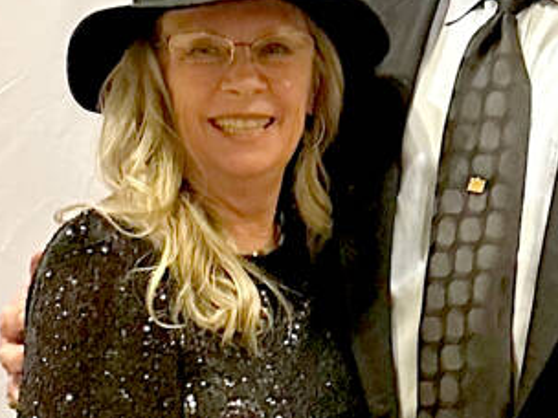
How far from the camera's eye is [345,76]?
5.26ft

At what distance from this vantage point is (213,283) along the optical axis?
1495 mm

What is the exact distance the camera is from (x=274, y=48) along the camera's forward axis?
60.4 inches

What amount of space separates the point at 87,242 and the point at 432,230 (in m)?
0.31

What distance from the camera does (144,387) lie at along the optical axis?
56.8 inches

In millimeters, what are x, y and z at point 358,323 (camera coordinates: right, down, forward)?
(73, 105, 1578)

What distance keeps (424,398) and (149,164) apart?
1.06 feet

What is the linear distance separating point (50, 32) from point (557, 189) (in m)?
0.79

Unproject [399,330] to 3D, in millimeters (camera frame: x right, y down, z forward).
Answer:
(111, 112, 1586)

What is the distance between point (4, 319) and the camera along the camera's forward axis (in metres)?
1.74

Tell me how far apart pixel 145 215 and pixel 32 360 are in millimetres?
154

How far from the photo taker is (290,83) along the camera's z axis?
153cm

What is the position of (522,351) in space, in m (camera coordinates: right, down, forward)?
(0.21, 0.13, 1.51)

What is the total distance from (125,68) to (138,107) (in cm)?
4

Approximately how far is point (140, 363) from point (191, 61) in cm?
27

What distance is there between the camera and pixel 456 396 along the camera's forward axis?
1.53 m

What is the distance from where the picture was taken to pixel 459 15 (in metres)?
1.65

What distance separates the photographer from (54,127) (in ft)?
6.80
